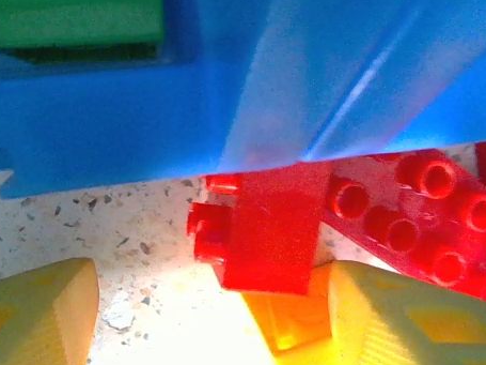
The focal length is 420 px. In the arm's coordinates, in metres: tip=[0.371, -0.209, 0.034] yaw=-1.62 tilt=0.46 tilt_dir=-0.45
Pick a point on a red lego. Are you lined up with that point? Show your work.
Red lego: pixel (260, 242)
Where the gripper would land: (211, 283)
Offset right in the image ≈ 0.008 m
Offset up in the image ≈ 0.010 m
Image right, in the arm's axes = (cos(yaw), sin(yaw)) = (cos(-1.62), sin(-1.62)) = (-0.049, -0.999)
Image up, in the arm's axes = (-sin(yaw), cos(yaw)) = (0.999, -0.049)
Move = offset right * image right + offset up * image up = 0.008 * (-0.049, -0.999) + 0.010 * (0.999, -0.049) = (0.010, -0.008) m
Target = tip + move = (0.371, -0.209) + (0.010, -0.008) = (0.381, -0.217) m
Distance to move = sqrt(0.010^2 + (-0.008)^2) = 0.013 m
Lined up (within 0.02 m)? 0.013 < 0.02, so yes
